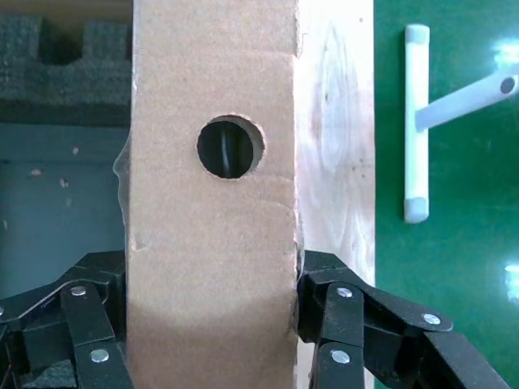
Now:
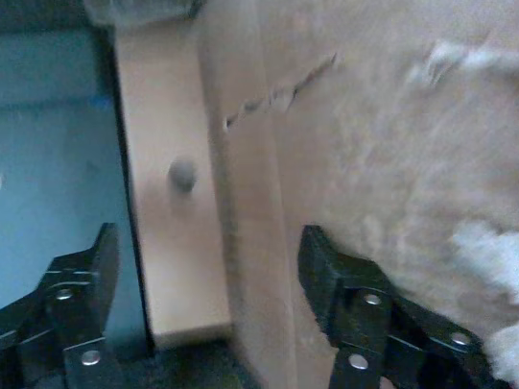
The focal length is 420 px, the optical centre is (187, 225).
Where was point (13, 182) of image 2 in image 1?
[77, 204]
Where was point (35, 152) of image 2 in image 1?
[92, 189]
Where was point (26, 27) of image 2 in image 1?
[101, 124]
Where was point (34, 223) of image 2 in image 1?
[83, 230]
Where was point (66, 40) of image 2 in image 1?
[121, 132]
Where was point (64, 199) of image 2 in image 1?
[103, 219]
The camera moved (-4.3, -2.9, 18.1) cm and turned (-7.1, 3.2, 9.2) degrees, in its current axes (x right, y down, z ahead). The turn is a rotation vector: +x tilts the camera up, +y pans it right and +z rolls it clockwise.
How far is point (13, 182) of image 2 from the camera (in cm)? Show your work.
Match in image 1: (77, 204)
Lens distortion: small
With the camera's turn undone = (77, 204) rotated by (7.1, -3.2, -9.2) degrees = (44, 171)
Disparity in x = 44 - 13 = 31 px
Pixels from centre = 44 - 187 = -143 px
Depth = (focal length * move right - pixels from centre * move ahead) / disparity = (420 * (-4.3) - (-143) * 18.1) / 31 = (-1806 - (-2588.3)) / 31 = 782.3 / 31 = 25.2 cm
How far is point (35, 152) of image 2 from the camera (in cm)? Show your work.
Match in image 1: (92, 189)
Lens distortion: small
With the camera's turn undone = (92, 189) rotated by (7.1, -3.2, -9.2) degrees = (56, 153)
Disparity in x = 56 - 35 = 21 px
Pixels from centre = 56 - 187 = -131 px
Depth = (focal length * move right - pixels from centre * move ahead) / disparity = (420 * (-4.3) - (-131) * 18.1) / 21 = (-1806 - (-2371.1)) / 21 = 565.1 / 21 = 26.9 cm
